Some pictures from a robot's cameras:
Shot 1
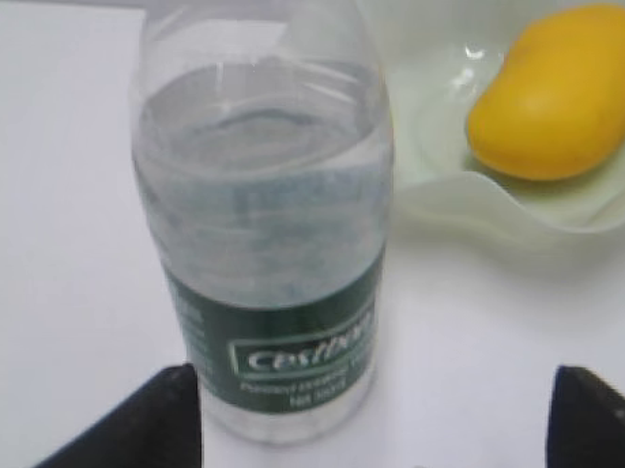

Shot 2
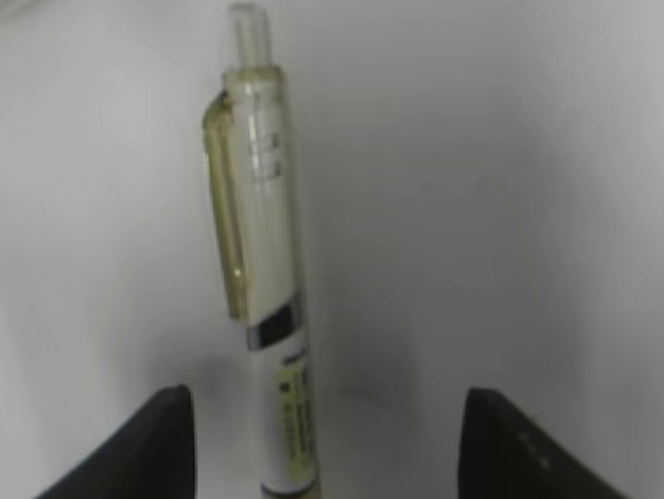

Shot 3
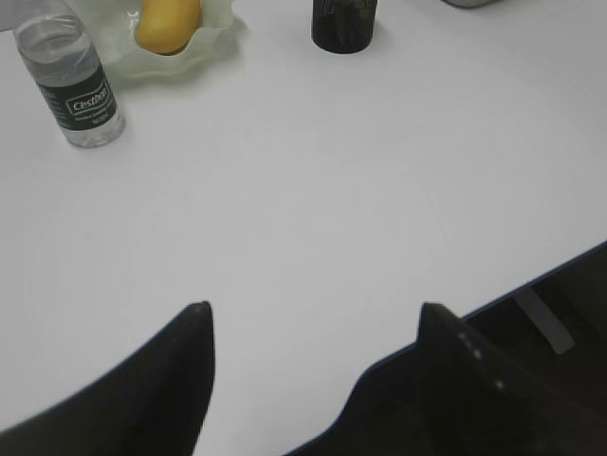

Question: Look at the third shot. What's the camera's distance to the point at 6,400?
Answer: around 31.9 cm

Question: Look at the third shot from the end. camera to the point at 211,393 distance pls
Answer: around 19.1 cm

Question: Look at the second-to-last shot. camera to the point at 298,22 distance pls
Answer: around 12.0 cm

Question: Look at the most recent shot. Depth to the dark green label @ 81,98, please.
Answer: around 42.0 cm

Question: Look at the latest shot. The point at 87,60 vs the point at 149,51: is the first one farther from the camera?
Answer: no

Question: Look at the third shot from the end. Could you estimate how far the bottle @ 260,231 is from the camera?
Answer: around 13.8 cm

